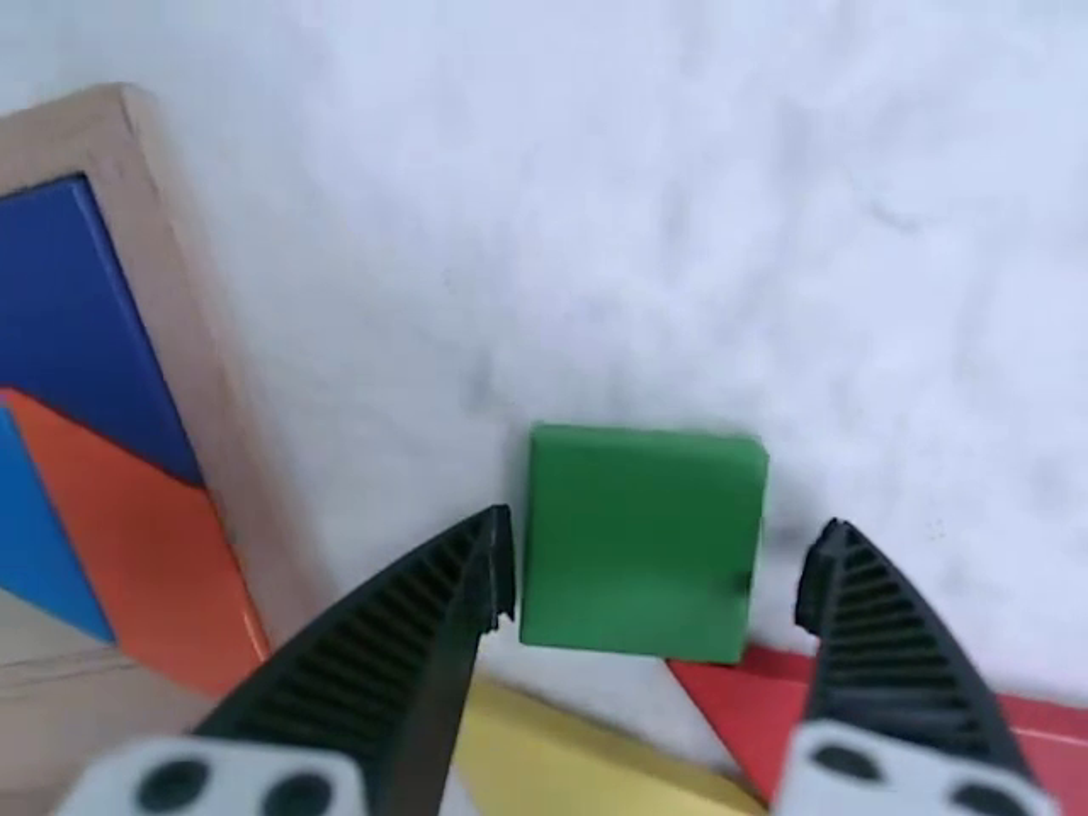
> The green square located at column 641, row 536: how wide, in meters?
That'd be about 0.036 meters.
